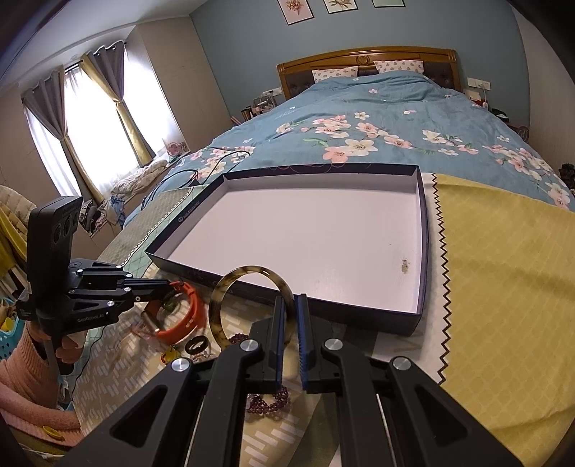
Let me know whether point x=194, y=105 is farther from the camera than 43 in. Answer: yes
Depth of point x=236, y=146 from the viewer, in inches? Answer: 38.9 in
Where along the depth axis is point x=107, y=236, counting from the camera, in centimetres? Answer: 152.6 cm
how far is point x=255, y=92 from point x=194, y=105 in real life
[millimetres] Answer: 743 mm
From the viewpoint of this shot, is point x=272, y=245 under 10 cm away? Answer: no
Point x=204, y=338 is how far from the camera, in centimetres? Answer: 16.2 cm
